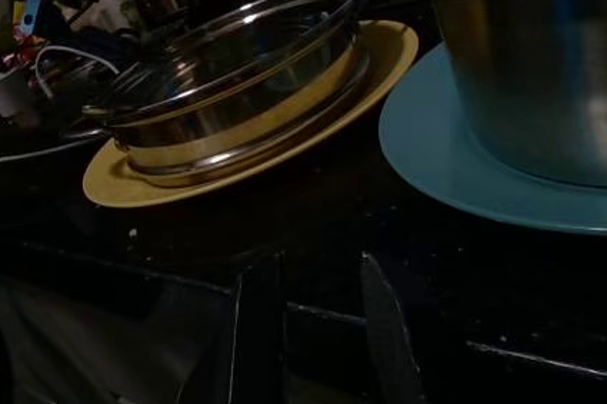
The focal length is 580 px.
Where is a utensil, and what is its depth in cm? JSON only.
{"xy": [257, 74], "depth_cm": 26.8}
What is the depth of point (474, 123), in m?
0.206
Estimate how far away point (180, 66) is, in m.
0.375
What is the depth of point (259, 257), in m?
0.228
